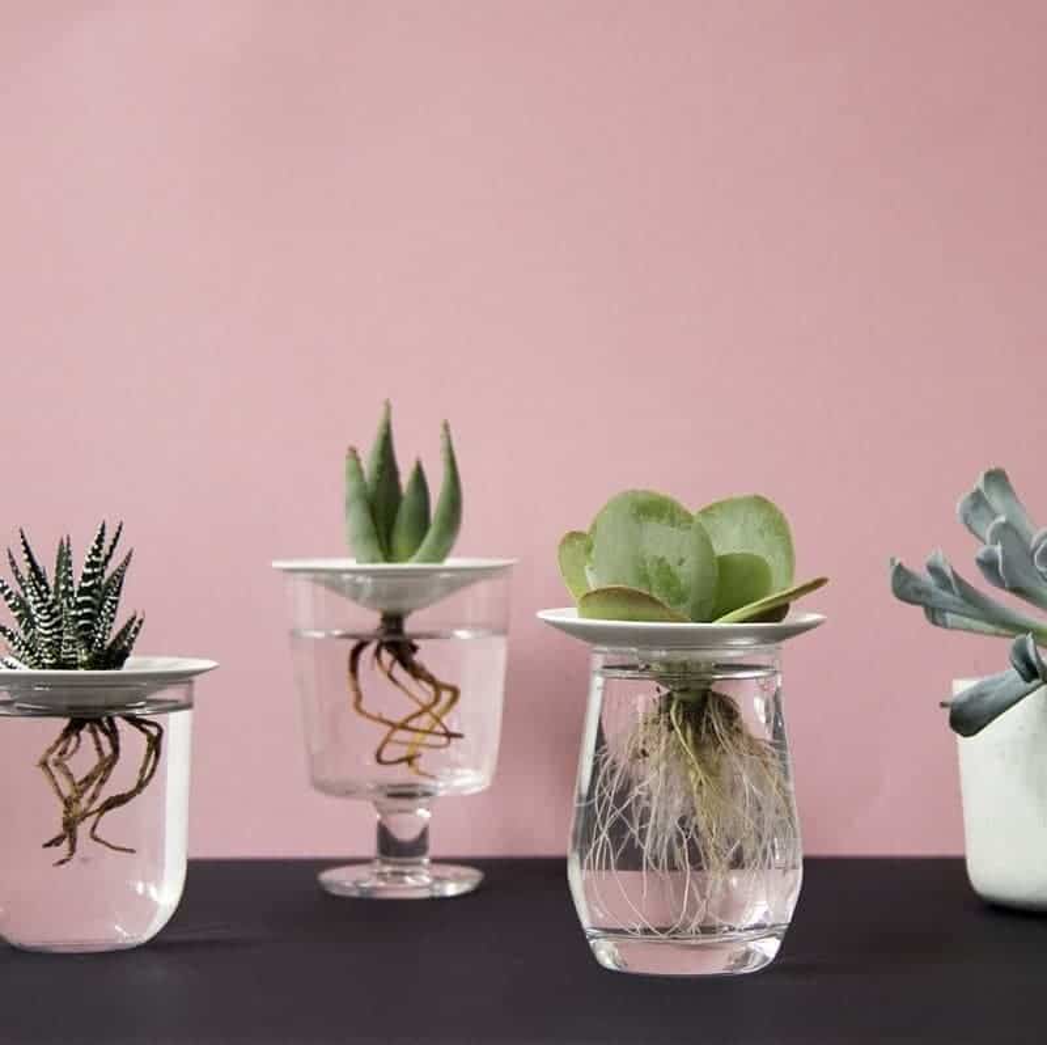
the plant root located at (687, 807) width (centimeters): 7.3
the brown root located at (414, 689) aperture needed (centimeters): 4.0
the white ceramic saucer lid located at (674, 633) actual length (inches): 3.8
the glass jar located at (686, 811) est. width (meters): 0.076
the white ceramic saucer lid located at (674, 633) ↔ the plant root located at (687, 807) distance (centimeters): 6.1
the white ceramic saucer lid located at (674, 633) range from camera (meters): 0.939
